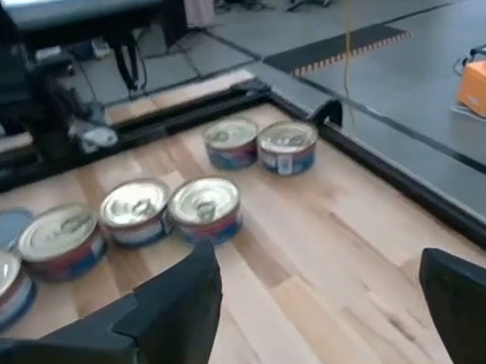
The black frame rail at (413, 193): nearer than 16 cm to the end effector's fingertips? No
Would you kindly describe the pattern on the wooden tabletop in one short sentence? It has light and darker brown wood strips joined together.
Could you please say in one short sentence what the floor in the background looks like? The floor is grey with darker lines across it.
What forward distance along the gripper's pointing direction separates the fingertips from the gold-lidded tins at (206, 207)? To be level with the gold-lidded tins at (206, 207), the gripper must still advance 31.1 cm.
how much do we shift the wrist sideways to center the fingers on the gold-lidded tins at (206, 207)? The left/right gap between the gripper fingers and the gold-lidded tins at (206, 207) measures 11.2 cm left.
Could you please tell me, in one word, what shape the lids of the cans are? Round
